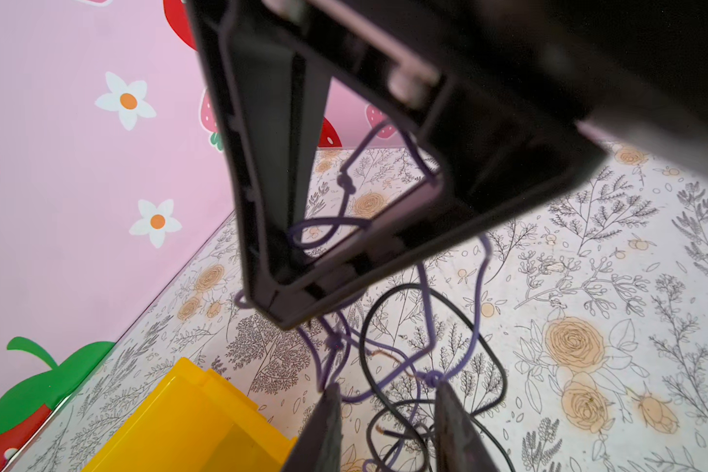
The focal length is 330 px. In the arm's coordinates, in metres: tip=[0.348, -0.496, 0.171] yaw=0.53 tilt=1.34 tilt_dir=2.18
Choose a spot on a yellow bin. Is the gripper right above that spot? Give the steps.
Yellow bin: at (198, 437)
Spot straight below the gripper: (393, 388)
Offset right in the picture ≈ -0.189 m
Offset up in the picture ≈ 0.037 m, after correcting for the viewing angle (in raw pixels, the point is below the landing spot)
Picture right, in the arm's axes = (cos(yaw), sin(yaw)) = (cos(0.53), sin(0.53)) = (0.863, 0.506)
Picture up, in the arm's axes = (-sin(yaw), cos(yaw)) = (-0.506, 0.863)
Move = offset right * picture right + offset up * picture up = -0.189 * (0.863, 0.506) + 0.037 * (-0.506, 0.863) = (-0.182, -0.064) m
New position = tip + move = (0.348, -0.496) + (-0.182, -0.064) = (0.166, -0.560) m
Length of the move = sqrt((-0.182)^2 + (-0.064)^2) = 0.193 m
Lined up (within 0.02 m)? 0.193 >= 0.02, so no
